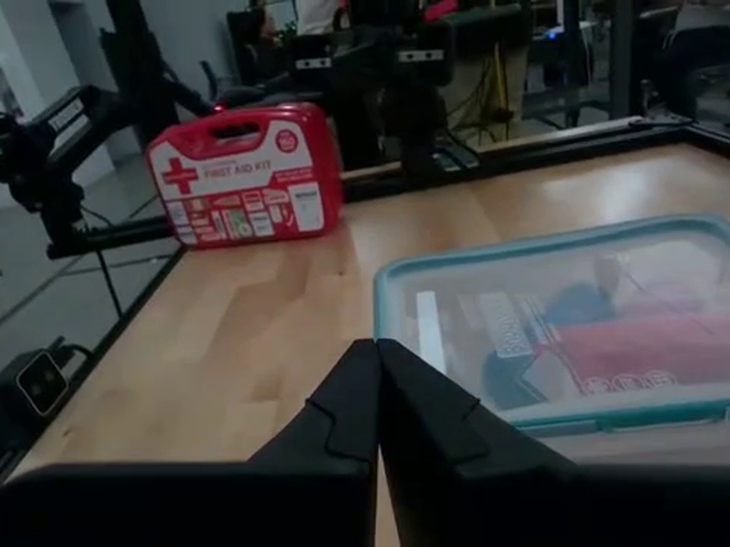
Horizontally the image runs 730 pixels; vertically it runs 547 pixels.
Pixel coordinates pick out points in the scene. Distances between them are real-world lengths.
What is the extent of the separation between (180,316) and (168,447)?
0.204 meters

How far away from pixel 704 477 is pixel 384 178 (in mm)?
756

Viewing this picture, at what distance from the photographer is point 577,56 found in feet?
10.321

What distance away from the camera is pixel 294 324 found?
0.468 meters

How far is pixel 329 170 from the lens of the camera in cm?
65.3

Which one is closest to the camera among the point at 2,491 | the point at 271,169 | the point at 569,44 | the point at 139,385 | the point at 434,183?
the point at 2,491

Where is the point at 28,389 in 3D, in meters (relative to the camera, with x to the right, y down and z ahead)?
(-0.275, 0.095, 0.380)

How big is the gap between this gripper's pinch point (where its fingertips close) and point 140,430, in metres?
0.328

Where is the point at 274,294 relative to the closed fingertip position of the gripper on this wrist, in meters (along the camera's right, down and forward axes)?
(-0.101, 0.003, 0.421)

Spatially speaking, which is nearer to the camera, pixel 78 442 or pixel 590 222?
pixel 78 442

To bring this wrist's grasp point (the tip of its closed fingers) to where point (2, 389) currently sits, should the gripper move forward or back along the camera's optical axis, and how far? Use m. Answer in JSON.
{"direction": "forward", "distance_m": 0.260}

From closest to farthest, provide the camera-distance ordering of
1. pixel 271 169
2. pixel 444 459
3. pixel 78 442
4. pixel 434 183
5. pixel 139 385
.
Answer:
pixel 444 459, pixel 78 442, pixel 139 385, pixel 271 169, pixel 434 183

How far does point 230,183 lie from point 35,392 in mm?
348

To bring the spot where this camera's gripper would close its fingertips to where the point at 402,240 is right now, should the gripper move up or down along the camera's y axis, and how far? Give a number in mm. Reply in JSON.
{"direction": "up", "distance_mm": 58}

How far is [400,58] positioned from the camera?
1.754ft

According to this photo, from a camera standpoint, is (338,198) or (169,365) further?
(338,198)

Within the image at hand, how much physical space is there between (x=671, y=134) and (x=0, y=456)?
872 millimetres

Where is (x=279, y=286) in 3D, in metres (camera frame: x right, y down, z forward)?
(-0.097, 0.014, 0.547)

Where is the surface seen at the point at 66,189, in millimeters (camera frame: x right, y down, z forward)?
(-497, -141, 783)

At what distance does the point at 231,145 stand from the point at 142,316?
0.240 metres

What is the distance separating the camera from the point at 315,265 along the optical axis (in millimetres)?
578

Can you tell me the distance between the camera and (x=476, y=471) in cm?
5.6

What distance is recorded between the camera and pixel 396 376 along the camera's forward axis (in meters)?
0.086

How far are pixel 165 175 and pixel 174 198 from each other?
3.3 centimetres

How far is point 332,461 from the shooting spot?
0.057 metres

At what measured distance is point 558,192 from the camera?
0.634 metres

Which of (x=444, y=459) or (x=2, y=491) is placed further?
(x=444, y=459)
